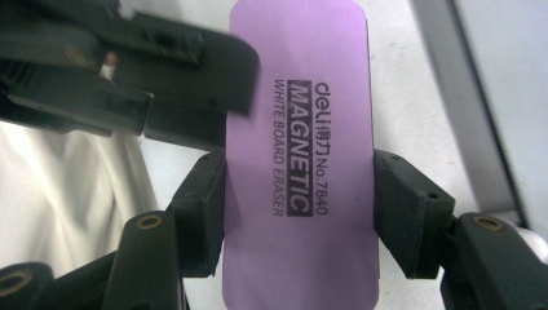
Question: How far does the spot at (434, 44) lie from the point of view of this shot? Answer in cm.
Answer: 13.3 centimetres

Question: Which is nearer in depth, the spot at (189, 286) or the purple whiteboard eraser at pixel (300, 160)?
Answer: The purple whiteboard eraser at pixel (300, 160)

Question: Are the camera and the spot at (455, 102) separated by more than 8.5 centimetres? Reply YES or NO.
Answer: YES

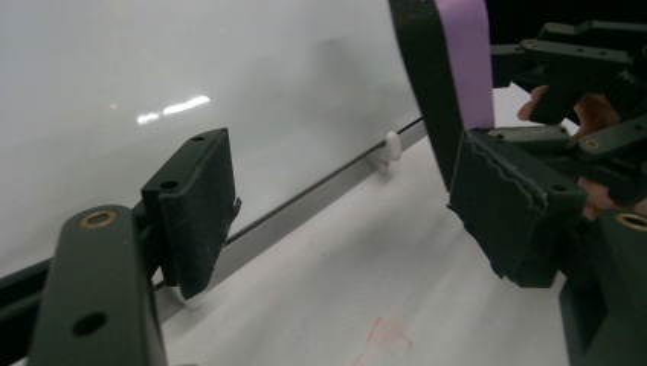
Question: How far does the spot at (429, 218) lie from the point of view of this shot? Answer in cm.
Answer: 25.2 centimetres

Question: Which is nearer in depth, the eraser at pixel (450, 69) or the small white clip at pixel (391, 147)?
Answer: The eraser

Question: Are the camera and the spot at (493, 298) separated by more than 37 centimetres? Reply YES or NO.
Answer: NO

